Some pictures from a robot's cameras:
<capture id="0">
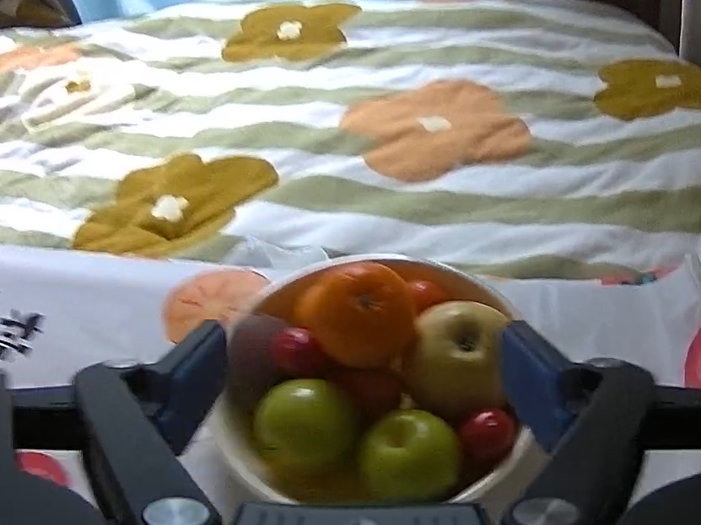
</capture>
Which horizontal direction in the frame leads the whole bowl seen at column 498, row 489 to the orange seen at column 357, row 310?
Left
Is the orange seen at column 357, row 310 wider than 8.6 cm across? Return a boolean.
False
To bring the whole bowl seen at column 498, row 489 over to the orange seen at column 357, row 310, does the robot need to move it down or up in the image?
Up
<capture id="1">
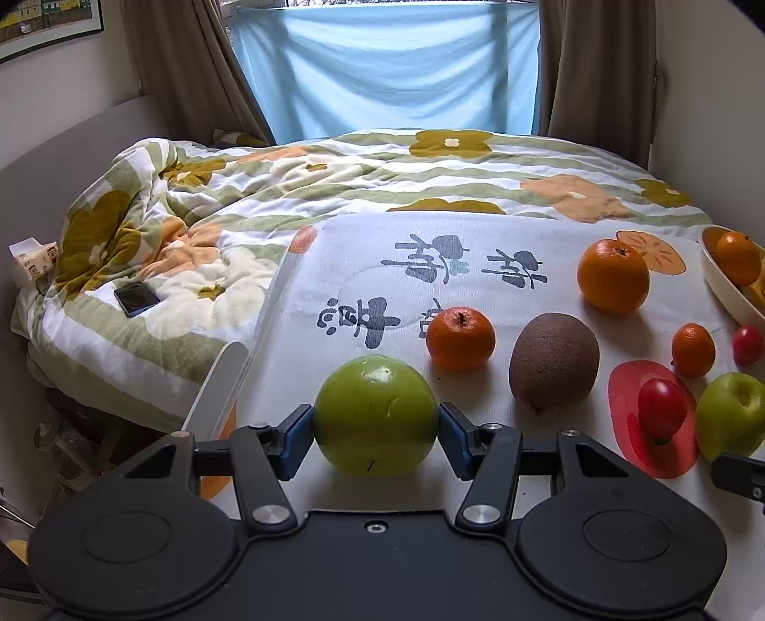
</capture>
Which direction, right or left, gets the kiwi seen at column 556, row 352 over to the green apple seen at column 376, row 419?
Left
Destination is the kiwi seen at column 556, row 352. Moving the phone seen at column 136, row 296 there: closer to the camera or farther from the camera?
Closer
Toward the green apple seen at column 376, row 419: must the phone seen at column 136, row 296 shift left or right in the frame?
Right
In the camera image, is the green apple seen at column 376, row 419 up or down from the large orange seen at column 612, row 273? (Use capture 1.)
Down
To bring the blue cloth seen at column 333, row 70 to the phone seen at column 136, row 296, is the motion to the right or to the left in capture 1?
Left
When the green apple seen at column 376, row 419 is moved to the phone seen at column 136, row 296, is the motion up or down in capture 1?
Up
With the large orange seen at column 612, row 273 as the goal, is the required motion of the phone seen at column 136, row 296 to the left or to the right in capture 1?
Right
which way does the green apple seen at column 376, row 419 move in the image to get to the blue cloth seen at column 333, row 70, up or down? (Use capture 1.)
Up
